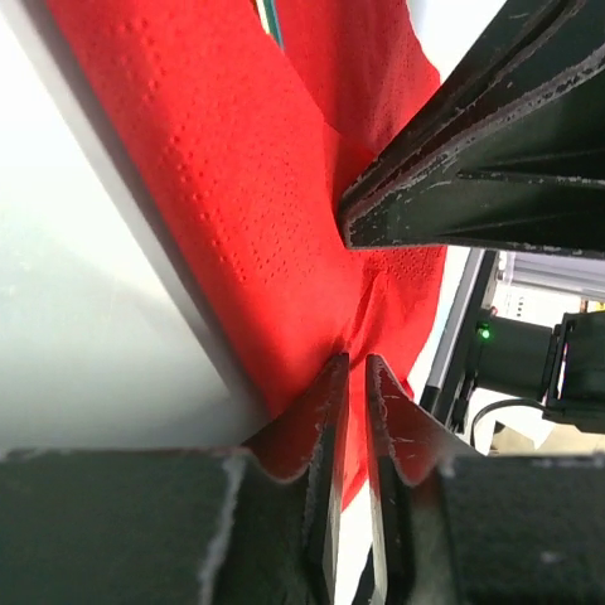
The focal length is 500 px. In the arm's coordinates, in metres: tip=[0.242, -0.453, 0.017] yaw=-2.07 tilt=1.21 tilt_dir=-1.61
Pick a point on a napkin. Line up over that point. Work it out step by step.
Napkin: pixel (228, 188)
Spot straight below the gripper: (346, 356)
Gap right in the picture ≈ -0.049 m
Gap up in the picture ≈ 0.062 m
Picture right, in the arm's axes = (cos(yaw), sin(yaw)) = (cos(-2.07), sin(-2.07)) = (-0.479, -0.878)
Picture up, in the arm's axes = (-sin(yaw), cos(yaw)) = (0.878, -0.479)
Move = gap right * picture right + gap up * picture up = -0.049 * (-0.479, -0.878) + 0.062 * (0.878, -0.479) = (0.078, 0.013) m
New position = tip + move = (0.242, -0.453) + (0.078, 0.013) = (0.320, -0.440) m
Length of the move = sqrt(0.078^2 + 0.013^2) = 0.079 m
Lined up to begin with (within 0.02 m)? 0.079 >= 0.02, so no
